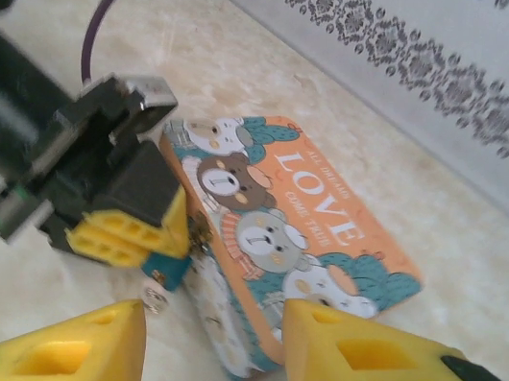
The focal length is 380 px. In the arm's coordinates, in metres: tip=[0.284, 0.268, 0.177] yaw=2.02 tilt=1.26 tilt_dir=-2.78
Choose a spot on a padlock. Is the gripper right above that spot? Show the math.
Padlock: at (166, 268)
Spot straight below the gripper: below the image
Error right in the image: about 0.001 m
Error up in the image: about 0.075 m
Image right, in the arm's axes = (cos(yaw), sin(yaw)) = (cos(2.02), sin(2.02)) = (-0.434, 0.901)
Image up, in the arm's axes = (-sin(yaw), cos(yaw)) = (-0.901, -0.434)
Move = error right * image right + error up * image up = 0.001 * (-0.434, 0.901) + 0.075 * (-0.901, -0.434) = (-0.068, -0.032) m
Target = tip + move = (0.284, 0.268) + (-0.068, -0.032) = (0.216, 0.236) m
Length of the move = sqrt((-0.068)^2 + (-0.032)^2) = 0.075 m
Lined up (within 0.02 m)? 0.075 >= 0.02, so no
